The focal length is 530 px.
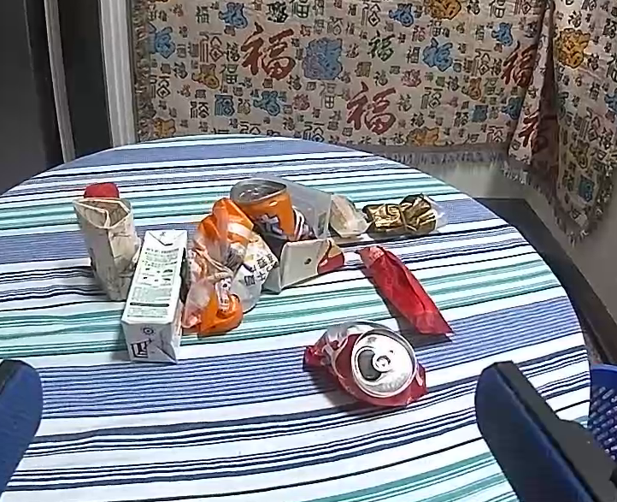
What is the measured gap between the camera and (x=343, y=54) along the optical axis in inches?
42.31

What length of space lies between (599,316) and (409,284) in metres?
0.851

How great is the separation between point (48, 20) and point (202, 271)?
791 millimetres

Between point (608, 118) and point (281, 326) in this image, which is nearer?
point (281, 326)

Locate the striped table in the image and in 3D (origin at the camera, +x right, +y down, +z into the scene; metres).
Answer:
(232, 480), at (-0.045, 0.144, 0.302)

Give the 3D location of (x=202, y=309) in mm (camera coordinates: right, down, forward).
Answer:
(-82, 46, 399)

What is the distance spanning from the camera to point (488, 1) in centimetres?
103.8

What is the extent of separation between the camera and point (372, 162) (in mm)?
698

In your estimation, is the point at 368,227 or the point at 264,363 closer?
the point at 264,363

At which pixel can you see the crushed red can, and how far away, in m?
(373, 366), 0.349 m

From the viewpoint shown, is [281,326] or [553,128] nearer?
[281,326]

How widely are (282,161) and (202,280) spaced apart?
0.307 m

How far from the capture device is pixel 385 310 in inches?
17.60

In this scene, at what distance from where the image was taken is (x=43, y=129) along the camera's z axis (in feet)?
3.288

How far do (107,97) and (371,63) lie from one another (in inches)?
22.69

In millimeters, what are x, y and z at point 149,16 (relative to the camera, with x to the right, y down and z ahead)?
(-322, -481, 964)

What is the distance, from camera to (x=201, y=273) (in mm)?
406

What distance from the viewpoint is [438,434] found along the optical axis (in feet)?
1.127

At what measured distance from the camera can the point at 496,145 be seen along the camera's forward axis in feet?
4.160
